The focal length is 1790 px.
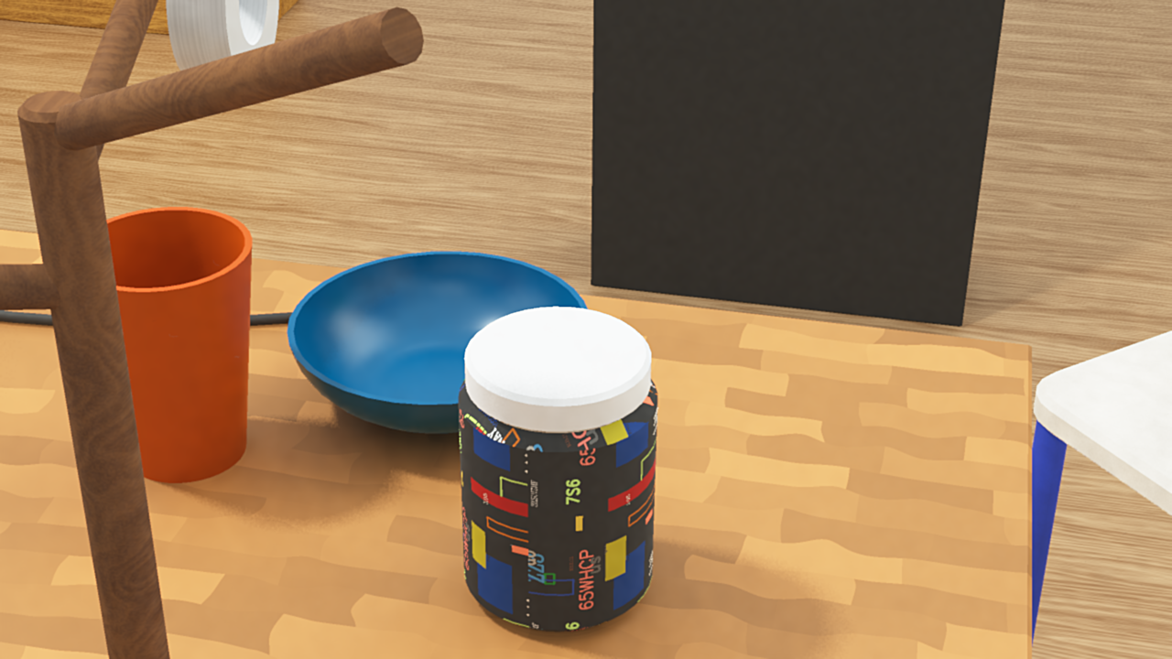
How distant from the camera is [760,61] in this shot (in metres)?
2.352

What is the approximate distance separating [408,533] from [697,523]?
12.3cm

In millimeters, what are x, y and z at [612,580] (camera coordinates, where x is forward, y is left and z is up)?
(691, -10, -97)

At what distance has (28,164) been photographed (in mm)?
477

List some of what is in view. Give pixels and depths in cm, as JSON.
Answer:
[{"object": "jar", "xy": [558, 468], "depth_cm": 65.7}]

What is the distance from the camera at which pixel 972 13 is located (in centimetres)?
226.0

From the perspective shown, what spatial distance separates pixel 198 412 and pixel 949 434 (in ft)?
1.113

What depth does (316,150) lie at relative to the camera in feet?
9.750

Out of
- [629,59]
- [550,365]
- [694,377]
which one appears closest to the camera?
[550,365]

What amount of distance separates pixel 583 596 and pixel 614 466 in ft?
0.193

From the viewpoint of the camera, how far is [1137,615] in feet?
6.419

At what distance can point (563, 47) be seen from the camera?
337.5cm

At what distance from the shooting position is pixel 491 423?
2.175 feet

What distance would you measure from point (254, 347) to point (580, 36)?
2.604 m

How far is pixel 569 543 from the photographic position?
67.5 cm

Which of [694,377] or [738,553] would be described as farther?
[694,377]

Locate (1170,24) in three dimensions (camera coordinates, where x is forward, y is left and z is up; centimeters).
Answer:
(350.1, -114.3, 59.7)

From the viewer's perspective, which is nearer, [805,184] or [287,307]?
[287,307]
